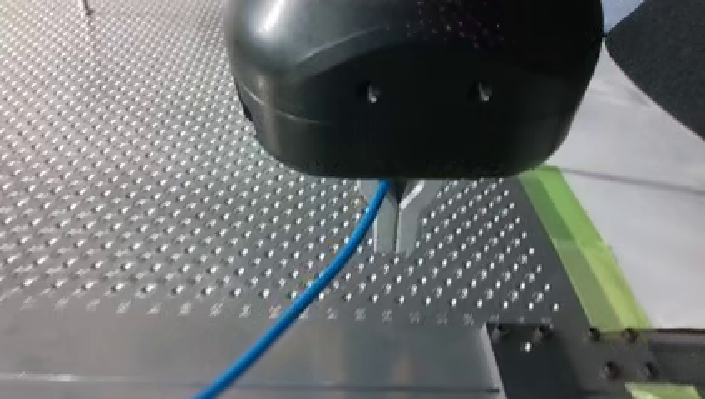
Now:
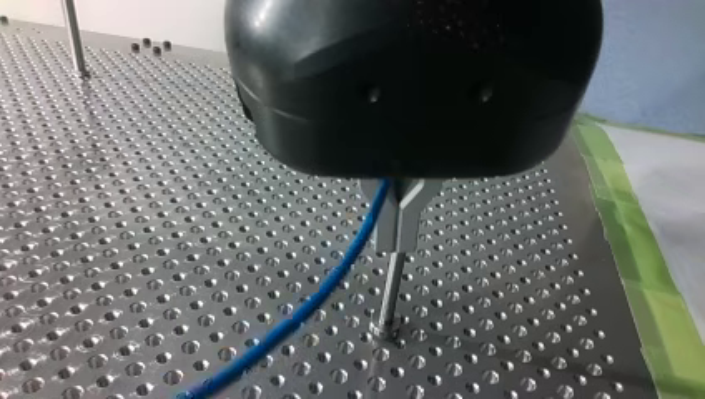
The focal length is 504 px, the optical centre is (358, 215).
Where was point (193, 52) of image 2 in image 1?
out of view
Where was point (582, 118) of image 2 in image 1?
hidden
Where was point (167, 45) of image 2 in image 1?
out of view
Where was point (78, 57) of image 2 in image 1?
out of view
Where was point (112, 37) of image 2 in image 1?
out of view
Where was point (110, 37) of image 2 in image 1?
out of view
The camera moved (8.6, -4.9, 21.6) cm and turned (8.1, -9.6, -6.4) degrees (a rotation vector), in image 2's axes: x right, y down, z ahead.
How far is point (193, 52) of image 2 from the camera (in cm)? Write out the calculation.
In image 1: out of view, so can't triangulate
Depth ~ 68.5 cm
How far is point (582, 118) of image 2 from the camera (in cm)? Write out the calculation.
In image 1: hidden, so can't triangulate
Depth ~ 64.6 cm
